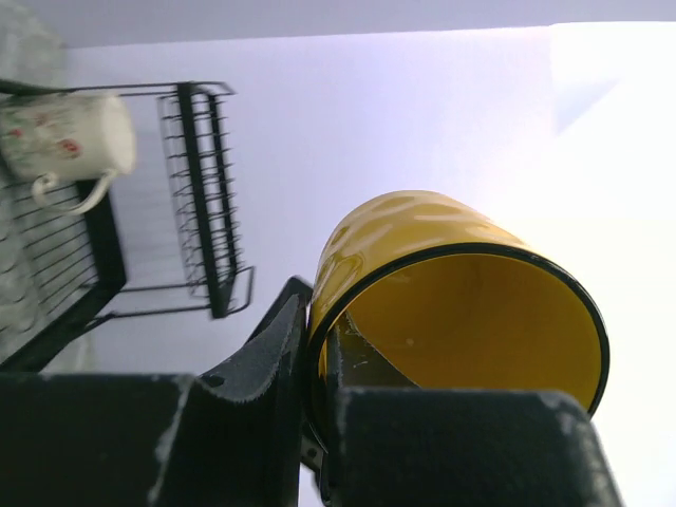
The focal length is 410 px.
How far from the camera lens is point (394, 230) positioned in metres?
0.123

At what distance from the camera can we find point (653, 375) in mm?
910

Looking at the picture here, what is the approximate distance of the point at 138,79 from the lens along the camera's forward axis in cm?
70.3

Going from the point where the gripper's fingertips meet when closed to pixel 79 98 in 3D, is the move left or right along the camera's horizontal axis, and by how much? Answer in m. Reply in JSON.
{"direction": "left", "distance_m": 0.287}

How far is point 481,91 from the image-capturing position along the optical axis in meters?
0.776

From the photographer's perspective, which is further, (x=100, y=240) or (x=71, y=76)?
(x=71, y=76)

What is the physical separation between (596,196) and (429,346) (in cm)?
87.6

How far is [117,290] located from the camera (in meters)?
0.633

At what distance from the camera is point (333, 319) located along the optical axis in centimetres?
10.7

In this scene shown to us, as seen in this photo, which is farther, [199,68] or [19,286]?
[199,68]

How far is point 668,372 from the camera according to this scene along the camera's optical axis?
914mm

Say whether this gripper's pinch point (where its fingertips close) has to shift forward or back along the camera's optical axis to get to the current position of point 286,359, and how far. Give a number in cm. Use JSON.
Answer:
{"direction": "back", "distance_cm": 6.1}

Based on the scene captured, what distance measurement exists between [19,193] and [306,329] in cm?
53.3

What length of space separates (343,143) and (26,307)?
1.750ft

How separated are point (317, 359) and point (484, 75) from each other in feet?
2.716

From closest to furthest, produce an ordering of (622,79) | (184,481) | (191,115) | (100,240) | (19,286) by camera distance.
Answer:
(184,481) < (191,115) < (19,286) < (100,240) < (622,79)

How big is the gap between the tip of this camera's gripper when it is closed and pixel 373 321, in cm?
4.3

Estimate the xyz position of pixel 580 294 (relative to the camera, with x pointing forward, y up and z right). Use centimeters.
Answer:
(11.0, -1.0, 6.5)

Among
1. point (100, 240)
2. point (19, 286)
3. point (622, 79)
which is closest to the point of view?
point (19, 286)

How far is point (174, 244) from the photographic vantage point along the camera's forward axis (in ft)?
2.349

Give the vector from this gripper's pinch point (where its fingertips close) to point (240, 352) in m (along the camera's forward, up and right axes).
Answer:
(-0.058, -0.004, -0.015)

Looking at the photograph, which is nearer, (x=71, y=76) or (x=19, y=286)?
(x=19, y=286)

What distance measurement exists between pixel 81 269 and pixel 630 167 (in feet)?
3.498

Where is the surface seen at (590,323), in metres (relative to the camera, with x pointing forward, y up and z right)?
(0.119, -0.020, 0.074)

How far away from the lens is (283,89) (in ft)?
2.404

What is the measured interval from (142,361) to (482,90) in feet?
2.596

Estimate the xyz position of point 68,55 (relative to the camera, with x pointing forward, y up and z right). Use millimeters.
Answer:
(682, 335, -448)
